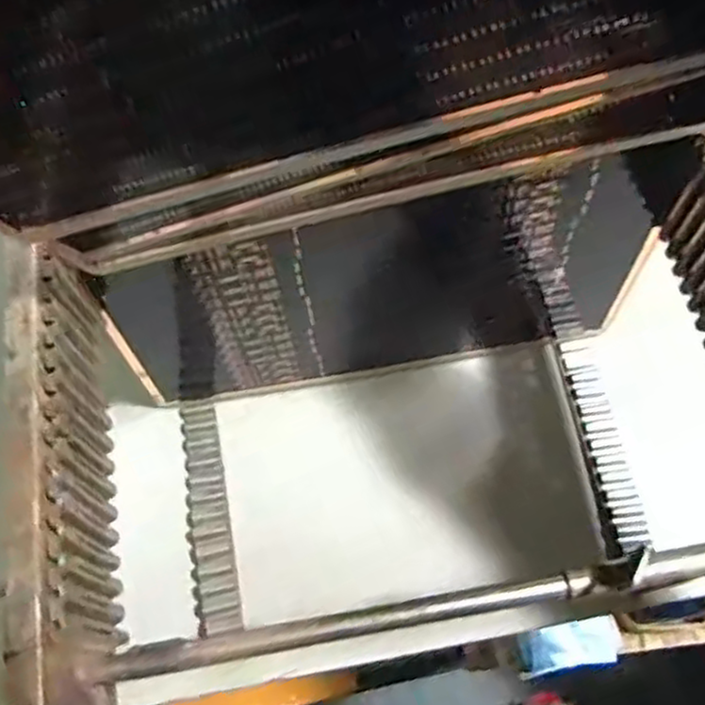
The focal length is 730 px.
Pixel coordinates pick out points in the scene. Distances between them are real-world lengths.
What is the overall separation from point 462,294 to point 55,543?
353 millimetres

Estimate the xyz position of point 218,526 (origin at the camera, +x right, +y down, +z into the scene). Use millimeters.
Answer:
(-101, 133, 558)

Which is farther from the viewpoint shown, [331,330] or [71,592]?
[331,330]

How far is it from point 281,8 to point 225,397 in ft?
0.966

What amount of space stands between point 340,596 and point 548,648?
0.219 meters

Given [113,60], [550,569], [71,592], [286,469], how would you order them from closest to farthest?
[71,592] → [113,60] → [550,569] → [286,469]

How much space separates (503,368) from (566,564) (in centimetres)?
16.4

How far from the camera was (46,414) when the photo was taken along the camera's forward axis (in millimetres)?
373

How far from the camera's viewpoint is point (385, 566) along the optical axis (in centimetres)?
61.7

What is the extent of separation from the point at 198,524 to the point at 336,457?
0.132 metres

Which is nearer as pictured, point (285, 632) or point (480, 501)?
point (285, 632)

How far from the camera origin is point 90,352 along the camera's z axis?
436mm

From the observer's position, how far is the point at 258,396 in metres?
0.624

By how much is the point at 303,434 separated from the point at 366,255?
0.166 metres

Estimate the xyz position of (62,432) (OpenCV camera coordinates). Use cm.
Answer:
(-14.6, 4.1, 37.9)

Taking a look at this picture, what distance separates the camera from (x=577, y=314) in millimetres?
619

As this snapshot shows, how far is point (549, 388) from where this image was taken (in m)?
0.598

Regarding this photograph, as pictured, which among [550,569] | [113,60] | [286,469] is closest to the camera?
[113,60]

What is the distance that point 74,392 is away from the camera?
403 millimetres

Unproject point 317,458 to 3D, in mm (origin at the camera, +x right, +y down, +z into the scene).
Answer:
(-29, 93, 632)

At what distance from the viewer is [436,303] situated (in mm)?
587

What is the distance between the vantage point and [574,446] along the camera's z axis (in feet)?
1.888

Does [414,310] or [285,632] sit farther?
[414,310]
